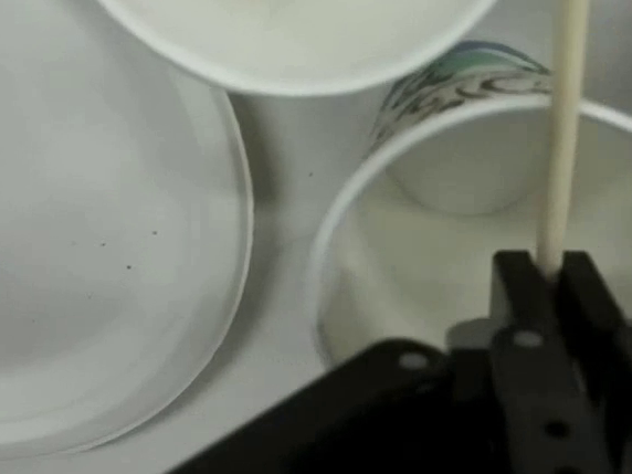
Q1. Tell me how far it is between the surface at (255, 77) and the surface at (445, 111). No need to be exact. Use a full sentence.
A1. The actual distance between the surface at (255, 77) and the surface at (445, 111) is close to 4 centimeters.

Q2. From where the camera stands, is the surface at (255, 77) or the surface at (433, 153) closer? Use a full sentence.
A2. Looking at the surface at (255, 77) and the surface at (433, 153), what sits nearer the lens is the surface at (255, 77).

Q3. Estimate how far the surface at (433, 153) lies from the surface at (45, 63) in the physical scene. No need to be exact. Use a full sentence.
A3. The segment joining the surface at (45, 63) and the surface at (433, 153) has a length of 13 centimeters.

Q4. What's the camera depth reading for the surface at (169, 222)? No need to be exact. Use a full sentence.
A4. Relative to the camera, the surface at (169, 222) sits at a depth of 29 centimeters.

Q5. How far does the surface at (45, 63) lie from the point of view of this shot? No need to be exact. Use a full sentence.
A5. Relative to the camera, the surface at (45, 63) sits at a depth of 27 centimeters.

